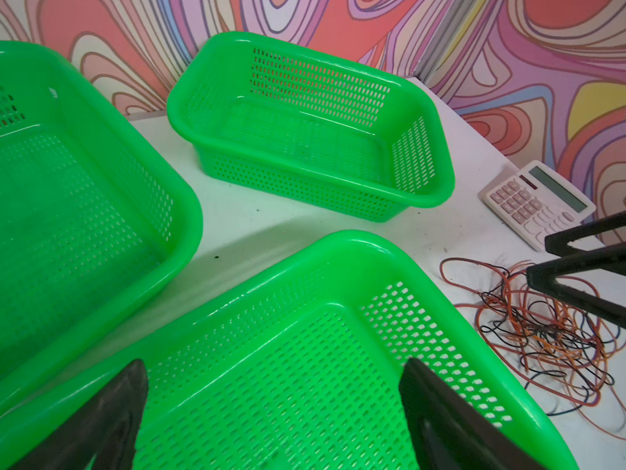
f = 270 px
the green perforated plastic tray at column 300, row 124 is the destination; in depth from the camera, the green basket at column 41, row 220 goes farther
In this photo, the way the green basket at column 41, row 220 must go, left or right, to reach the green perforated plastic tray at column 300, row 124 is right.
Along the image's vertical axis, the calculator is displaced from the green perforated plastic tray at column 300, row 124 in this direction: down.
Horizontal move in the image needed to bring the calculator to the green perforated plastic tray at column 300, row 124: left.
